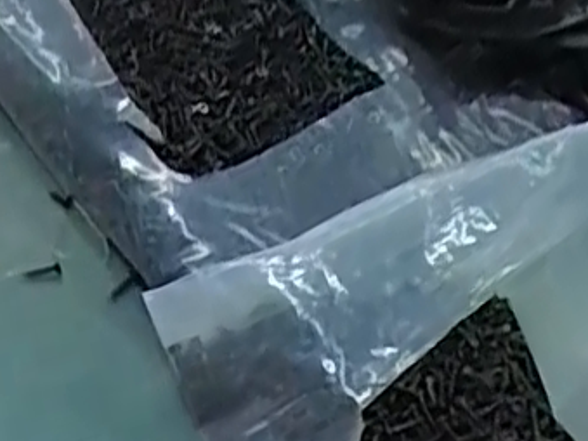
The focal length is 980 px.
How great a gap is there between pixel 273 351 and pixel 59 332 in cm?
8.9

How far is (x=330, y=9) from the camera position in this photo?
463 millimetres

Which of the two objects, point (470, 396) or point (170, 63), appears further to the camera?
point (170, 63)

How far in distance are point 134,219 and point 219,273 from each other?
0.189 feet

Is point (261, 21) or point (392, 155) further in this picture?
point (261, 21)

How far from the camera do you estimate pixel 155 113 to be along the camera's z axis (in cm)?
41.0

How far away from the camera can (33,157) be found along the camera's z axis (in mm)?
418

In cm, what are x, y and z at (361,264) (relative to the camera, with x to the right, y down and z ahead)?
(2.3, 1.5, 33.1)

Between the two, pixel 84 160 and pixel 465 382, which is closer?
pixel 465 382

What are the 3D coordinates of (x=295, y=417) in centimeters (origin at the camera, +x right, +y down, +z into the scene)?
(0.1, 6.4, 32.0)

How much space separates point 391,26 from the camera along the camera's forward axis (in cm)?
45.6

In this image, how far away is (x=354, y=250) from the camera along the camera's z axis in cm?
33.6

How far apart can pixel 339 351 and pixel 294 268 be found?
3.3cm

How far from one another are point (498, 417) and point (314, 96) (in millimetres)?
158

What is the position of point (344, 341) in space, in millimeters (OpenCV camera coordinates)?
(16, 39, 317)

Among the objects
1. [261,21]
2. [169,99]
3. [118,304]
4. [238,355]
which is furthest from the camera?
[261,21]

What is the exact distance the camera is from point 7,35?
1.476 ft

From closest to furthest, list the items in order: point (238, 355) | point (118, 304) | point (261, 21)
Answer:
point (238, 355) < point (118, 304) < point (261, 21)

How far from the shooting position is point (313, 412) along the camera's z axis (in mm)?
319

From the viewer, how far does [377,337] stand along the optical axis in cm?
31.8

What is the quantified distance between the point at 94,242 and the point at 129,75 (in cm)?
7.9

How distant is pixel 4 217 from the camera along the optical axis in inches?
15.84

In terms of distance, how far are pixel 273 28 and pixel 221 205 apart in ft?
0.380
